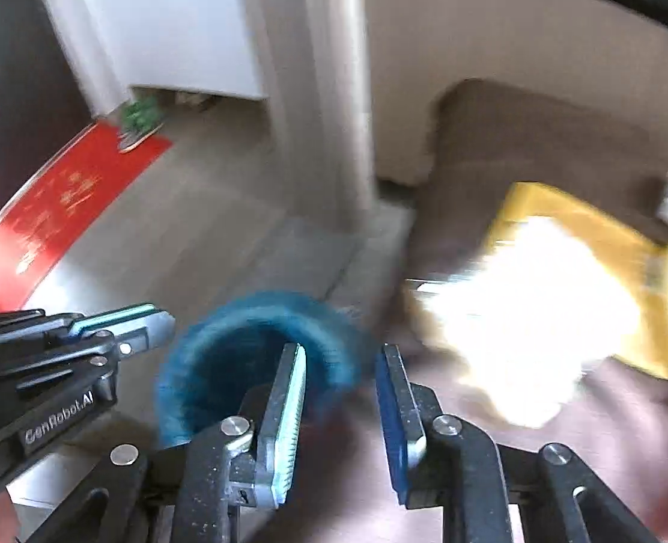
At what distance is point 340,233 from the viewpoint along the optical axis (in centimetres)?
87.3

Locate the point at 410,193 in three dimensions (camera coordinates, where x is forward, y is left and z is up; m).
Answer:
(0.927, -0.198, 0.201)

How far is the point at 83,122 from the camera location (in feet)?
4.511

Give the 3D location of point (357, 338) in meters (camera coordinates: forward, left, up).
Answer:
(0.412, -0.026, -0.076)

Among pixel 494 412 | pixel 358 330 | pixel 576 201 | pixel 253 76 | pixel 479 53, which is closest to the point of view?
pixel 494 412

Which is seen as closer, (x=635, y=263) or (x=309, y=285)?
(x=635, y=263)

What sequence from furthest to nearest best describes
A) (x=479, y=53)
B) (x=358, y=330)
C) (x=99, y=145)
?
(x=99, y=145)
(x=479, y=53)
(x=358, y=330)

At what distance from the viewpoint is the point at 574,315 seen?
0.166 m

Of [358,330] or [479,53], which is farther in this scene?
[479,53]

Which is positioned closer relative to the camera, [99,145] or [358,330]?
[358,330]

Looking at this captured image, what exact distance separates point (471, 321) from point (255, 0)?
586 mm

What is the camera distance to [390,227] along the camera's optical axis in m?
0.868

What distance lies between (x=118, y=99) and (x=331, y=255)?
4.508 feet

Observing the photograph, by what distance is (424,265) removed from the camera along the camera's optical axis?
0.202 meters

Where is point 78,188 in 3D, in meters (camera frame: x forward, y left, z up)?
(1.137, 0.978, 0.307)

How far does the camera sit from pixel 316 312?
43.7cm

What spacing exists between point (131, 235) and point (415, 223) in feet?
3.181

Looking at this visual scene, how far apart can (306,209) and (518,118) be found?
0.647 metres

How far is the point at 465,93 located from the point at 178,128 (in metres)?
1.249

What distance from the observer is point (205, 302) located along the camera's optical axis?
800mm

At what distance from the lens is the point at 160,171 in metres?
1.106

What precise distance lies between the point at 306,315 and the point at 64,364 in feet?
1.113

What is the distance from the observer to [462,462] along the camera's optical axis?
2.46 inches
